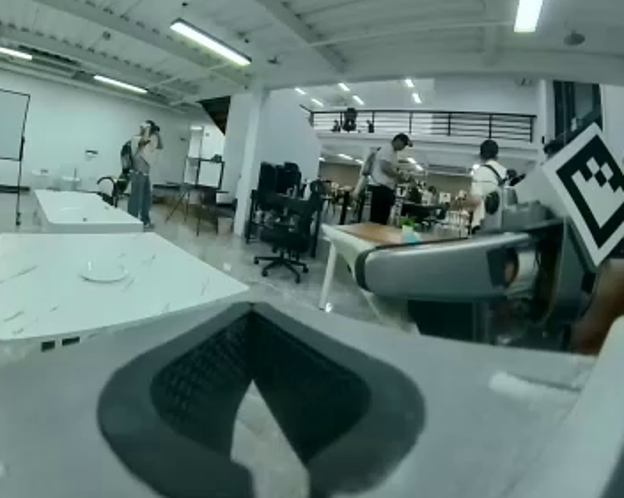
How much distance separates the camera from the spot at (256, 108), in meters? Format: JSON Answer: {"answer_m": 4.01}
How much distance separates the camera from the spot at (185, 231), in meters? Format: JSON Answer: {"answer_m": 4.02}
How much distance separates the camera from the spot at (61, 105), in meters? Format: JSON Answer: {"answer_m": 3.26}
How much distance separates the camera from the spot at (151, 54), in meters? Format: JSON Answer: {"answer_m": 3.09}
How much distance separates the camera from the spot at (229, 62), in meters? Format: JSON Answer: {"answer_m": 3.25}
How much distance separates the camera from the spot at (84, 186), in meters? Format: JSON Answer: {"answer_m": 4.30}
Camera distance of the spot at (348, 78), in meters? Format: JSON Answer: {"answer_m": 3.31}
